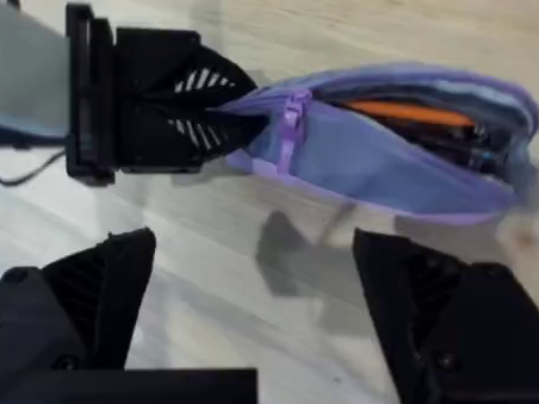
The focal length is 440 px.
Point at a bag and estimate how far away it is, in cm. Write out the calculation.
Location: (326, 148)
Opposite edges: (225, 104), (530, 161)
Size in pixels = √((530 − 225)² + (161 − 104)²) = 310 px
Real size ≈ 19.8 cm
Depth = focal length × real size / size in pixels = 440 × 19.8 / 310 = 28.1 cm
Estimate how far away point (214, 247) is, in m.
0.399
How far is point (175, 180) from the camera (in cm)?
41.2
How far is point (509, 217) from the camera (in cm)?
31.8
